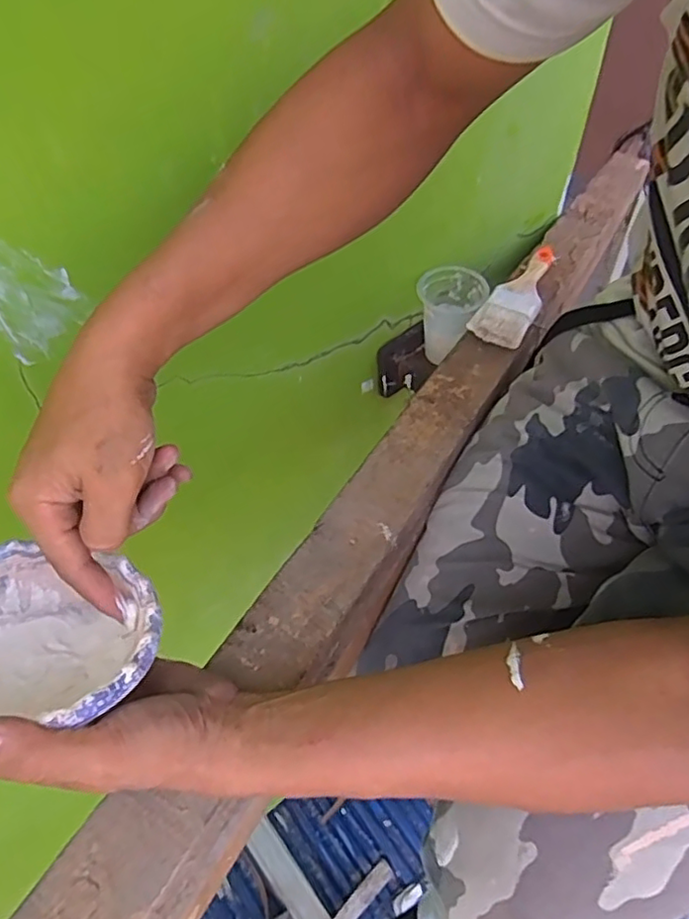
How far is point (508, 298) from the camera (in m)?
0.608
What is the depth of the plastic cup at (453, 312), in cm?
65.9
